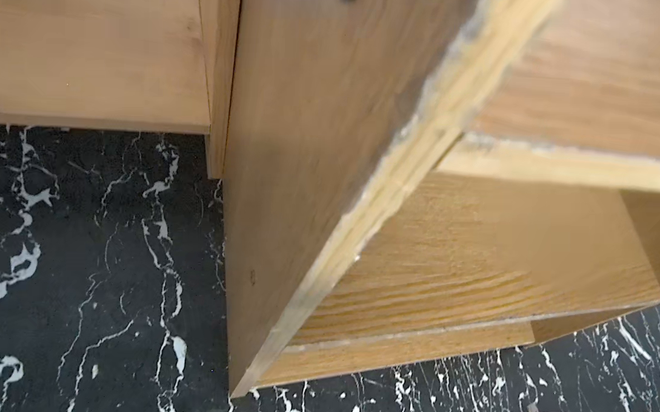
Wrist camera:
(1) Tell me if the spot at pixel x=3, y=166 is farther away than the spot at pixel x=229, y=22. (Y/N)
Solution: Y
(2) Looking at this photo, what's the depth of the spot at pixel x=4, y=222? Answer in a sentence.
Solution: Seen from the camera, the spot at pixel x=4, y=222 lies at a depth of 358mm.
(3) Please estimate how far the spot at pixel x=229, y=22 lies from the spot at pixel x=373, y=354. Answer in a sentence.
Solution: distance from the spot at pixel x=229, y=22 to the spot at pixel x=373, y=354 is roughly 264mm
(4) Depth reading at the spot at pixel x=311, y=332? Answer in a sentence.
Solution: The depth of the spot at pixel x=311, y=332 is 197mm.
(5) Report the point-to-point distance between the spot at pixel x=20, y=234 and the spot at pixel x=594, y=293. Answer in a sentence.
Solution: The distance separating the spot at pixel x=20, y=234 and the spot at pixel x=594, y=293 is roughly 432mm.
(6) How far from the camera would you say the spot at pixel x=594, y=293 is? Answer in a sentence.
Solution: From where the picture was taken, the spot at pixel x=594, y=293 is about 259mm away.
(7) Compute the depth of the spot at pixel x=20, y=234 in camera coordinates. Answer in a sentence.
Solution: The photo places the spot at pixel x=20, y=234 at a depth of 357mm.
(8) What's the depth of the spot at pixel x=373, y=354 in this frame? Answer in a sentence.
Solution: The distance between the lens and the spot at pixel x=373, y=354 is 356mm.
